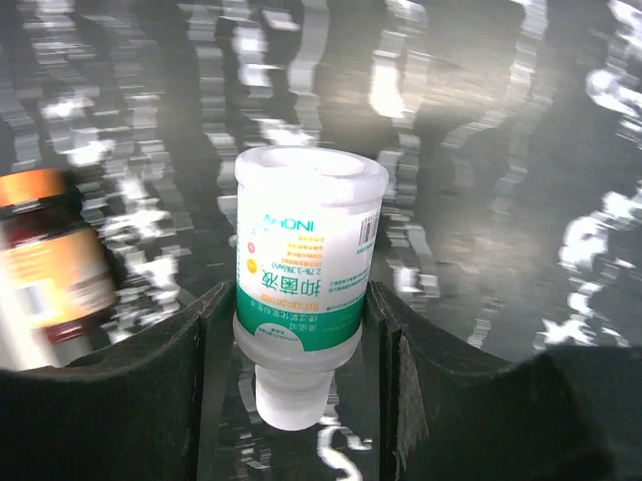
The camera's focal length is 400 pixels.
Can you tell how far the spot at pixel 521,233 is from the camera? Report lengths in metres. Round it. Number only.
0.20
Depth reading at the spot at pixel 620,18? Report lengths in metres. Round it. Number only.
0.17
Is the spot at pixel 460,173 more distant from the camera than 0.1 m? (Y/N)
Y.
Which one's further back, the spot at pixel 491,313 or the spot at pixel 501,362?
spot at pixel 491,313
